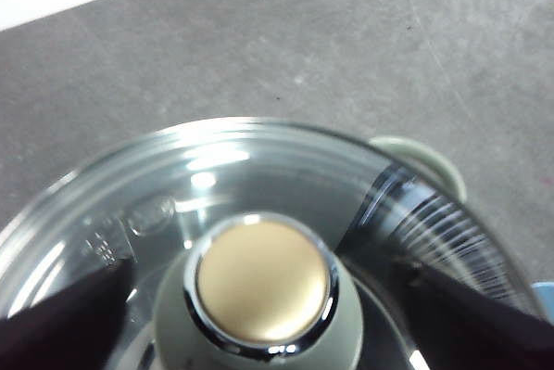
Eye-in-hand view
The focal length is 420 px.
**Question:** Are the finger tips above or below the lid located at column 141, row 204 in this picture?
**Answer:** below

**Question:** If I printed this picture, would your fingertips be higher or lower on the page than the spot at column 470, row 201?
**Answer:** lower

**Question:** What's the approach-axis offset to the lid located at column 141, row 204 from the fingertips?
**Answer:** about 3.3 in

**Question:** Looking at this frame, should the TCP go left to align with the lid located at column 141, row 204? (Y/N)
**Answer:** Y

